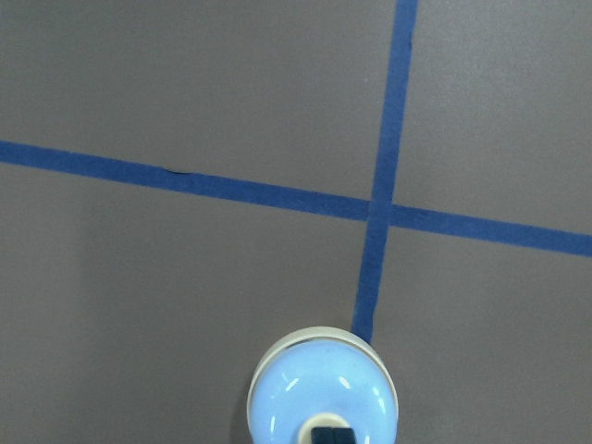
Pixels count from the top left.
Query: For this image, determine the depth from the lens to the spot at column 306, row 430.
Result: It's 155 mm away.
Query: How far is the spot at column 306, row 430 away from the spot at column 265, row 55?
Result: About 160 mm.
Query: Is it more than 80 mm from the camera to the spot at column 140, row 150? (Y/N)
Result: Y
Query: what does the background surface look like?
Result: It's a plain grey-brown surface marked with blue lines.
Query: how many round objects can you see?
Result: one
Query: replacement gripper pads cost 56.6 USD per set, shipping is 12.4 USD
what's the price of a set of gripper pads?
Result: 56.6 USD
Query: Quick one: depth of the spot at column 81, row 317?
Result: Roughly 196 mm.
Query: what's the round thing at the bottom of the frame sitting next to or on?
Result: on the floor-like surface, by a blue line
